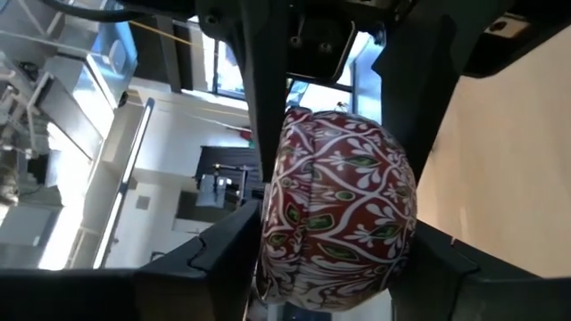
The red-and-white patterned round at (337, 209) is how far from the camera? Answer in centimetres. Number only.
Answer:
7.1
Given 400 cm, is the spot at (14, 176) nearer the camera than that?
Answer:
yes
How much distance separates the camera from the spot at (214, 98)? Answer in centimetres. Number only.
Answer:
504.3
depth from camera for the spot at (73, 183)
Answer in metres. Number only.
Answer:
2.982
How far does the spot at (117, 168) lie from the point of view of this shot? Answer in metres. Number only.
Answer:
3.775
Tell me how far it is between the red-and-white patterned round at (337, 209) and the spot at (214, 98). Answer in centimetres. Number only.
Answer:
526.5
